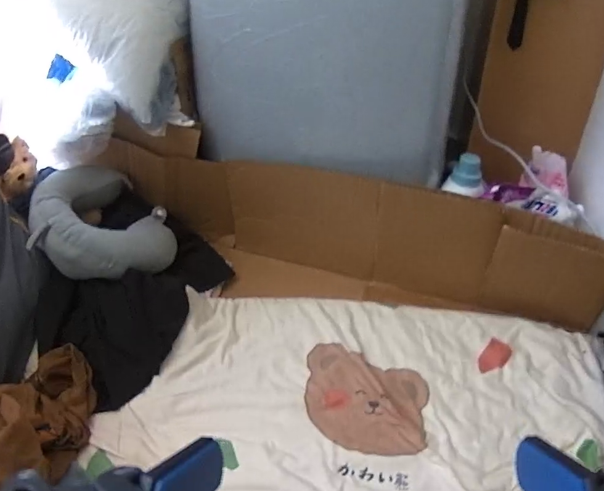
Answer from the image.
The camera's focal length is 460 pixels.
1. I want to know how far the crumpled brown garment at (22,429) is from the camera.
18.5 inches.
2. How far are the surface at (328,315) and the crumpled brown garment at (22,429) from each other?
20.5 inches.
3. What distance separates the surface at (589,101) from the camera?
31.0 inches.
